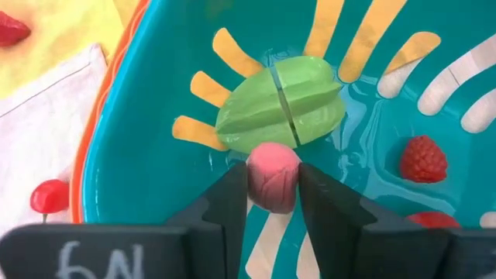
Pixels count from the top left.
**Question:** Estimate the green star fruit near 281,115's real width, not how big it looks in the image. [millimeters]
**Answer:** 50 mm

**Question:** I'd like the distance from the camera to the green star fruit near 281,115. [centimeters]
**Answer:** 14.0 cm

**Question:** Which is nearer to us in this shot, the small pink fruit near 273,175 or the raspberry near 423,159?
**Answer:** the small pink fruit

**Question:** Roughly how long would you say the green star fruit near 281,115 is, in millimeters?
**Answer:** 78 mm

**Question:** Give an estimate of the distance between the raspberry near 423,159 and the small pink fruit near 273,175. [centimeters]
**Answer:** 10.3 cm

